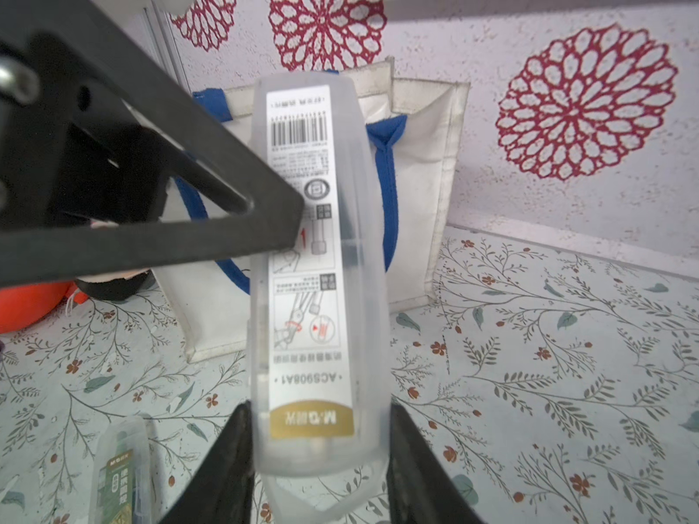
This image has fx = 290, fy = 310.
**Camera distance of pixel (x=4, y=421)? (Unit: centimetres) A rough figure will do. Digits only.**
28

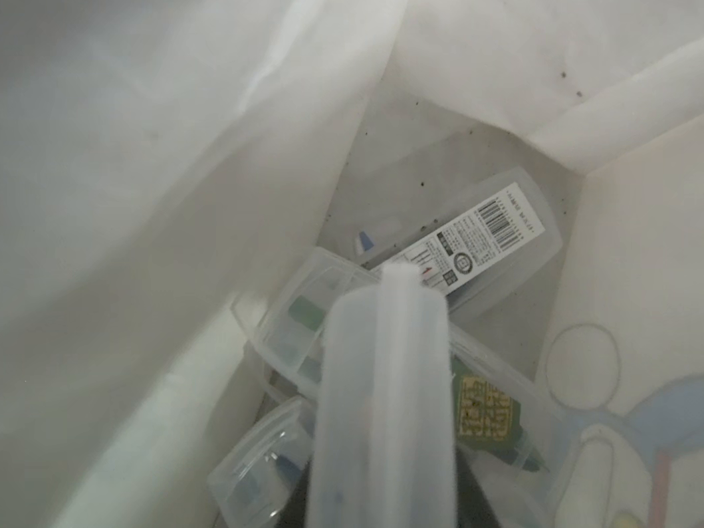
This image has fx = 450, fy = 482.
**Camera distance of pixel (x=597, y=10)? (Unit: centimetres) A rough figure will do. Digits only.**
9

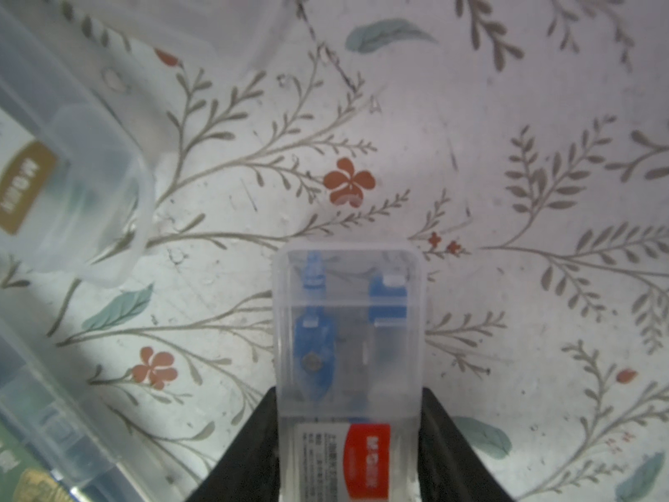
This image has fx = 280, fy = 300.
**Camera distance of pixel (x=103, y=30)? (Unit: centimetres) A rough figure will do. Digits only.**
8

